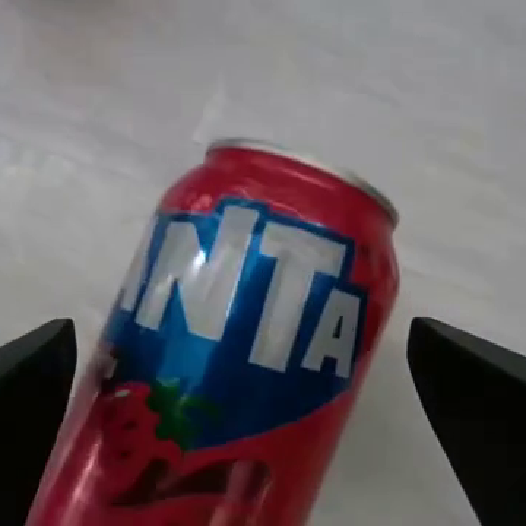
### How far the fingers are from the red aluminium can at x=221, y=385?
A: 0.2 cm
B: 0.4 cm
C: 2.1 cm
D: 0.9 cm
C

